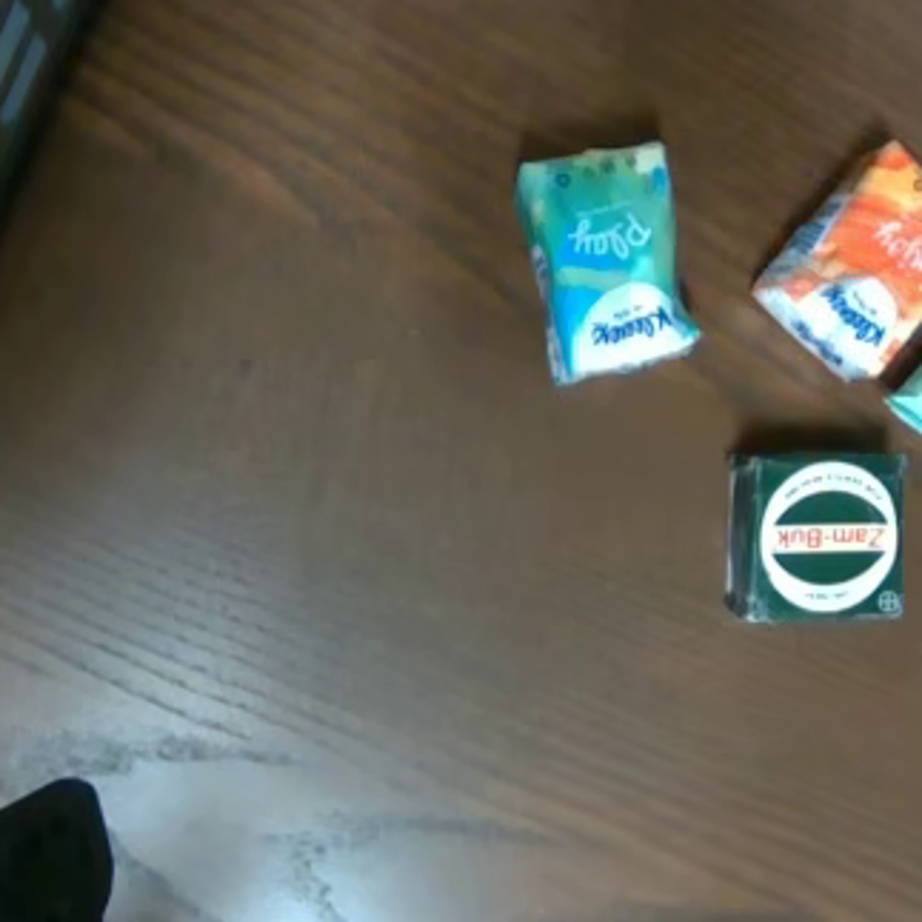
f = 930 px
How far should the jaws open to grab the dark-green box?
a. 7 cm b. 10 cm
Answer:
a
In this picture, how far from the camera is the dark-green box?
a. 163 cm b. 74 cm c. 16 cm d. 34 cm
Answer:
d
